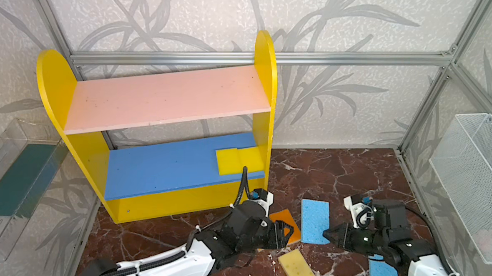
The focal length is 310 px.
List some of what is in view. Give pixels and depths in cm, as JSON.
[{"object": "yellow sponge", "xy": [229, 163], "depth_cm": 96.3}, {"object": "pale yellow sponge", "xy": [294, 267], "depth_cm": 90.2}]
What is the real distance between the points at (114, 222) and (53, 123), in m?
0.428
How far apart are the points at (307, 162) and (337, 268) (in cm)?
43.0
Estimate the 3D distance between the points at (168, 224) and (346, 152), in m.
0.744
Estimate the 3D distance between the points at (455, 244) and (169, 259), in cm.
94.1
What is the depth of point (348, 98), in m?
1.113
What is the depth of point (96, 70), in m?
1.009
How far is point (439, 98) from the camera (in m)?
1.059
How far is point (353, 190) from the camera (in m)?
1.116
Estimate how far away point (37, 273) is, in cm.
84.5
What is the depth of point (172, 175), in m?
0.958
